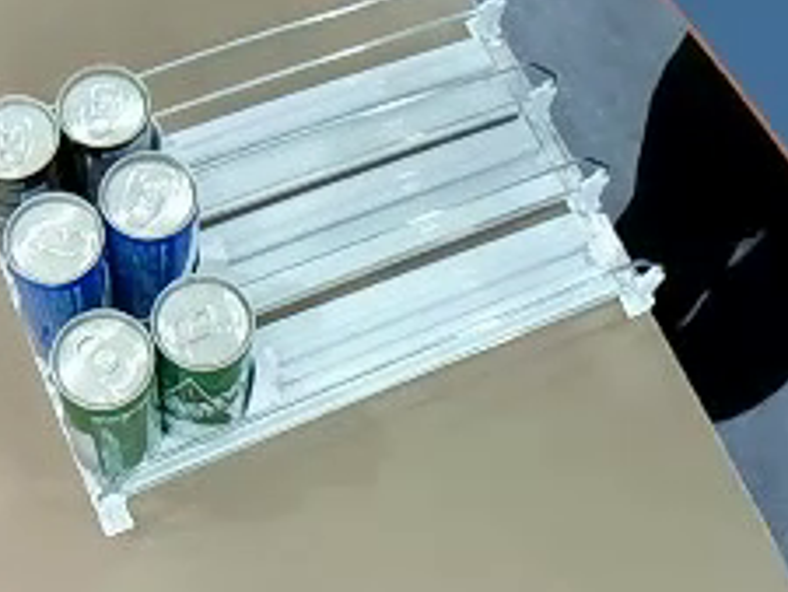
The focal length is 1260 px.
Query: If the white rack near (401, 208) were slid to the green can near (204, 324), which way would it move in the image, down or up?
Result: down
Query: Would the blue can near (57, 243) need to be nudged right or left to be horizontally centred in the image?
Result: right
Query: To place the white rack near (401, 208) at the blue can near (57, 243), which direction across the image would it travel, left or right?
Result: left
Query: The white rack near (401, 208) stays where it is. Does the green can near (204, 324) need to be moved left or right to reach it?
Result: right
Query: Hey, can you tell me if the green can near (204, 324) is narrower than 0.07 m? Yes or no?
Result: Yes.
